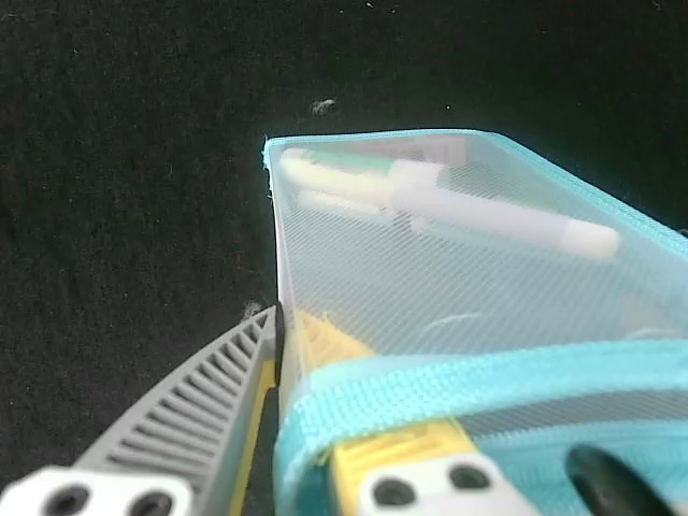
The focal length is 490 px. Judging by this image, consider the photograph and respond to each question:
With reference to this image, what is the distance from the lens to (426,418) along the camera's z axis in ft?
0.27

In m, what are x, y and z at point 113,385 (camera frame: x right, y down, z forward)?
(-0.127, 0.078, 0.285)

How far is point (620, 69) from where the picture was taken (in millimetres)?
281

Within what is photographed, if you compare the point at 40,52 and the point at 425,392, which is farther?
the point at 40,52

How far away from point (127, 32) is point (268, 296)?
0.17m

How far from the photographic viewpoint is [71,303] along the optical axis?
28.1cm

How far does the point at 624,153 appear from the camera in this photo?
0.934 feet

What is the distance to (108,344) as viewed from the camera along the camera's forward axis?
0.28 meters

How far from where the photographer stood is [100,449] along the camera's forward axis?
80 millimetres

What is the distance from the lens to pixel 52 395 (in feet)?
0.93

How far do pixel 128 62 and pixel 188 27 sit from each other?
3.9 centimetres

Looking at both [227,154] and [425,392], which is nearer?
[425,392]

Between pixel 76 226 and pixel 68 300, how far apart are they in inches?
1.69

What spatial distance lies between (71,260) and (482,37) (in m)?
0.27

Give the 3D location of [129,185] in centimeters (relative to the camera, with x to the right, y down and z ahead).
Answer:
(-11.4, -3.7, 27.7)

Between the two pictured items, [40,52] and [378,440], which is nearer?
[378,440]

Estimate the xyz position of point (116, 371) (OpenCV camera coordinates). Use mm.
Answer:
(-125, 70, 284)

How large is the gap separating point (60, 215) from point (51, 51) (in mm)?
91

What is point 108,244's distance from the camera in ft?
0.92

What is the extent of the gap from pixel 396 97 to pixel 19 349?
26.0 cm

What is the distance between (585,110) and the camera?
282mm
